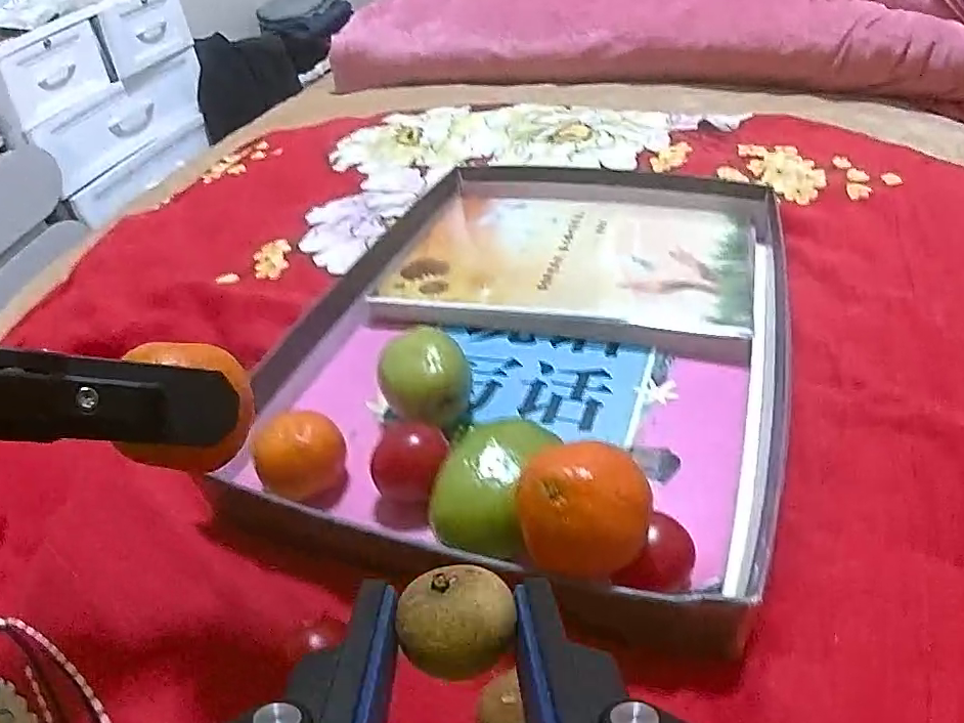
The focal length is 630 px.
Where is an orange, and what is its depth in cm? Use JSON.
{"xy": [581, 498], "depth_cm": 16.5}
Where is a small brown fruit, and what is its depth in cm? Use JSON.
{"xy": [456, 613], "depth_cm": 10.9}
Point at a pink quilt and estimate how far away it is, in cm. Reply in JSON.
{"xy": [508, 27], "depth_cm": 68.5}
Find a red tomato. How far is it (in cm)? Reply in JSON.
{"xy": [661, 567], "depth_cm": 18.5}
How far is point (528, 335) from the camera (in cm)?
31.2
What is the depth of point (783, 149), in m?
0.41
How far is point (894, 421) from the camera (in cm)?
22.2
